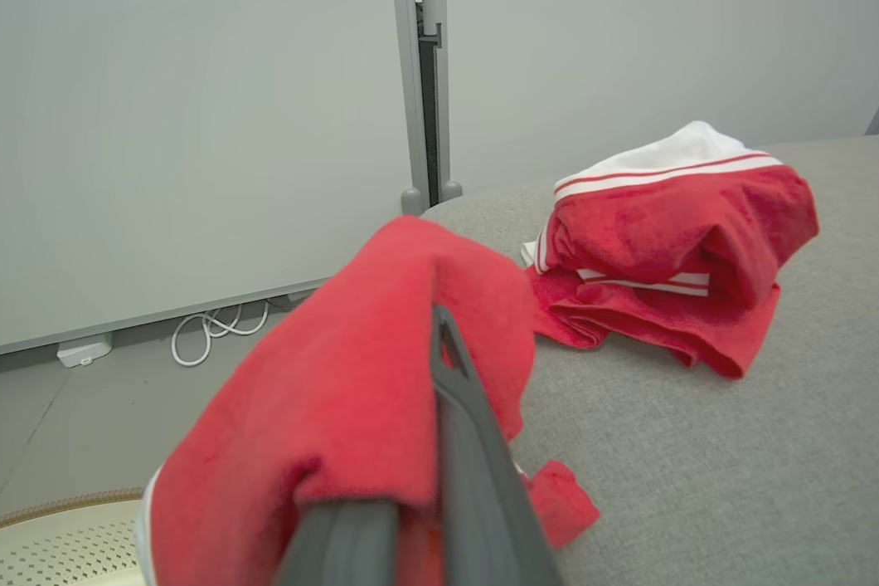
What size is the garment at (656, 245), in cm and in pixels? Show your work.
Physical span ~ 16.1 cm
Opposite edges: (553, 193), (776, 306)
Span in the image = sqrt((776 - 553)**2 + (306 - 193)**2) = 250 px
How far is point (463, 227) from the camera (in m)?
0.428
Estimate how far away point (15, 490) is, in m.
0.603
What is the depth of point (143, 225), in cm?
68.6
